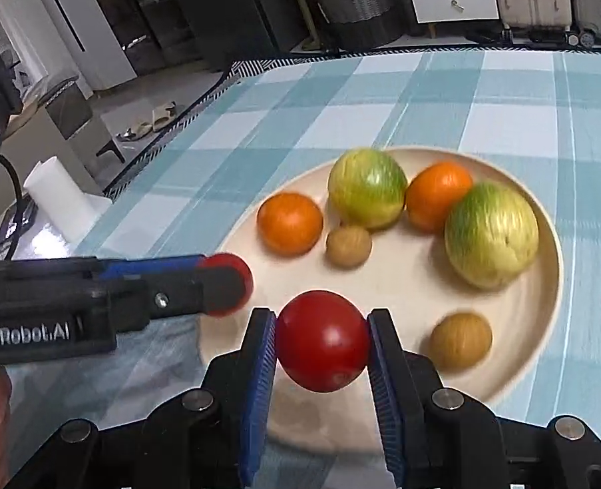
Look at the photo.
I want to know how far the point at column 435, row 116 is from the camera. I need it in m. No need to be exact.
0.3

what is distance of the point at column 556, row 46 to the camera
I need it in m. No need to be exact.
1.2

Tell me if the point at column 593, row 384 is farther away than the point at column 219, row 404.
yep

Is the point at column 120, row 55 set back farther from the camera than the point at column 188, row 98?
yep

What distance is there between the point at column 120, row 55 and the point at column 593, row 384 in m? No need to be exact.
3.2

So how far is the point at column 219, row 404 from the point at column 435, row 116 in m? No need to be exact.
0.3

